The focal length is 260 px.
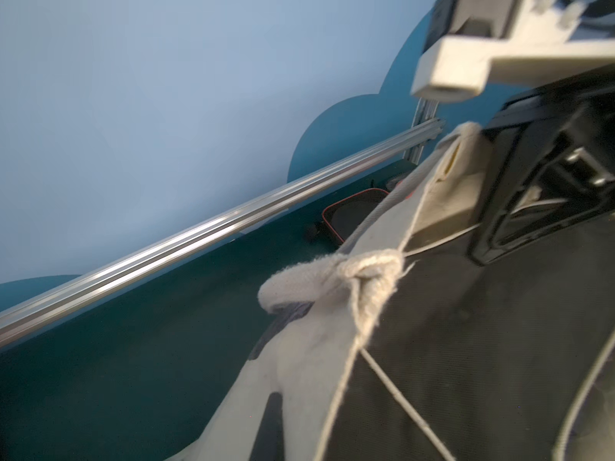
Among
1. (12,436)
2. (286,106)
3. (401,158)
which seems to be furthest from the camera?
(401,158)

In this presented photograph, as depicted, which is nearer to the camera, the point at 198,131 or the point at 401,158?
the point at 198,131

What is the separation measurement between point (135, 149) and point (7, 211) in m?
0.166

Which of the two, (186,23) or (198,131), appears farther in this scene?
(198,131)

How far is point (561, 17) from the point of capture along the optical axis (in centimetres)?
12.0

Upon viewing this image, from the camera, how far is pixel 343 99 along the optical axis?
0.531m

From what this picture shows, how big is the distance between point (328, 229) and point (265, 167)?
165mm

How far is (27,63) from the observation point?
9.72 inches

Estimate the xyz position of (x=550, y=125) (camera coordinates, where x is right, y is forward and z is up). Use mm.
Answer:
(124, 148, 50)

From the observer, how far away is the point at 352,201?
56.3cm

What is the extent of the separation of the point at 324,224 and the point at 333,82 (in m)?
0.247

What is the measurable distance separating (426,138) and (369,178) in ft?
0.594

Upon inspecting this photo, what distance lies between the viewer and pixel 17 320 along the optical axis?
31.4 centimetres

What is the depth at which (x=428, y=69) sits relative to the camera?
13.1cm

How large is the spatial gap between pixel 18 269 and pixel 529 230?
1.830ft

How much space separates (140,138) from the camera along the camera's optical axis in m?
0.345

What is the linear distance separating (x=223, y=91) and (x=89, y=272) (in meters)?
0.342

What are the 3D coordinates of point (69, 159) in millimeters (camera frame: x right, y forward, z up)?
(-302, 305, 84)

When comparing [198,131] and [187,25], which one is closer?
[187,25]

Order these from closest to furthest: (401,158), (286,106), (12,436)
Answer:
(12,436) → (286,106) → (401,158)

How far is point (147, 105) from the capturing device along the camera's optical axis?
0.332 meters

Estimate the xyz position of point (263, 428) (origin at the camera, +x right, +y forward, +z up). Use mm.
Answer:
(-12, 65, -49)

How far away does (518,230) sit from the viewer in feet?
0.524
